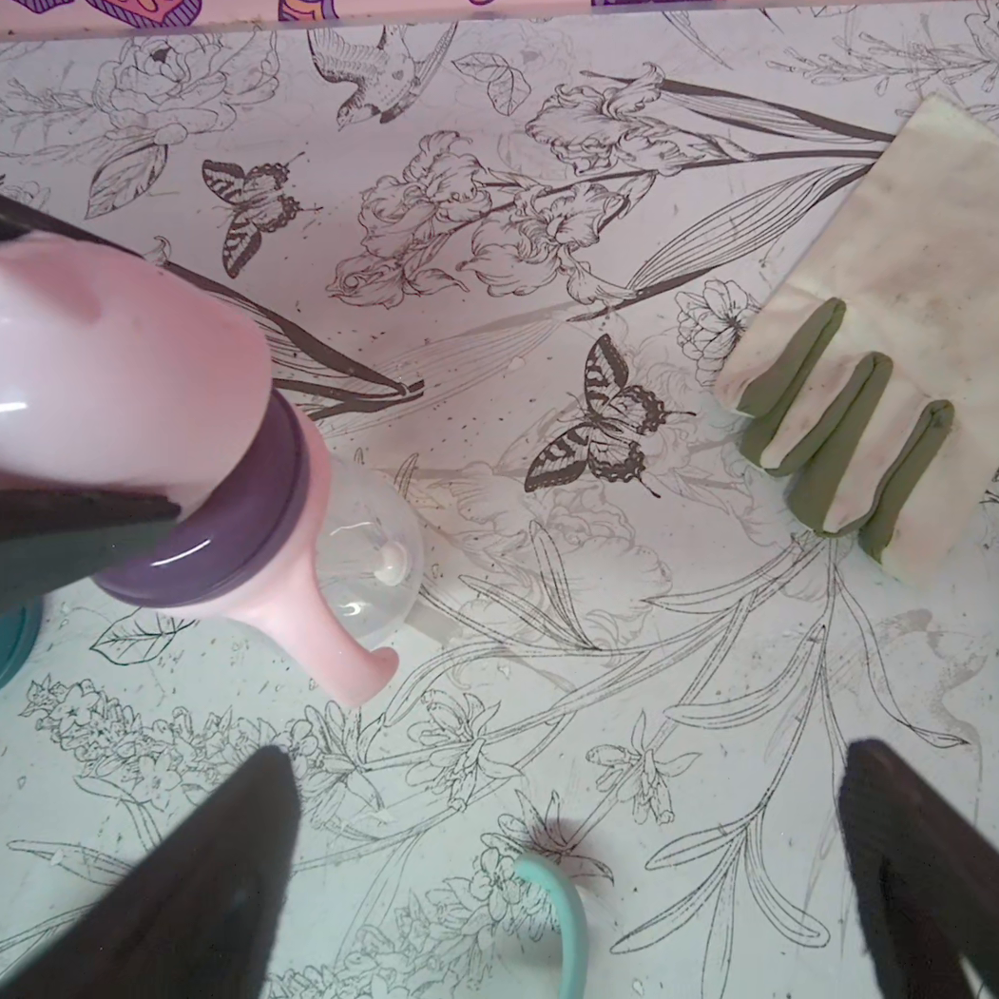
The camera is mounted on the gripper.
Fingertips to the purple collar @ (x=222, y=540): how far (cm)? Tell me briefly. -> The purple collar @ (x=222, y=540) is 12.2 centimetres away.
